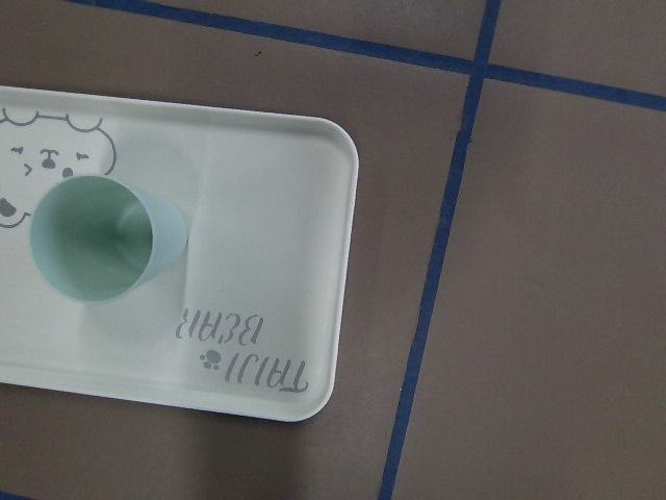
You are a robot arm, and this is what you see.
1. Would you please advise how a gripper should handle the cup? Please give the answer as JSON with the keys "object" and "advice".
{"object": "cup", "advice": "Grip it gently by the rim or around its sides, and keep it level when lifting so that it doesn't tip over."}
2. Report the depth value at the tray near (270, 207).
The distance between the lens and the tray near (270, 207) is 35.6 centimeters.
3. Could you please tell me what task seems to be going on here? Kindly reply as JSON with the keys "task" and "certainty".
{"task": "possibly picking up the cup or placing it on the tray", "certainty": "low, as a single still photo doesn't show any motion"}
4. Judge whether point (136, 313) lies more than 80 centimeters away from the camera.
No
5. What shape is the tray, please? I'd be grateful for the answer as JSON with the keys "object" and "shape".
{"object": "tray", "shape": "apparently rectangular with rounded corners, though its left end is out of view"}
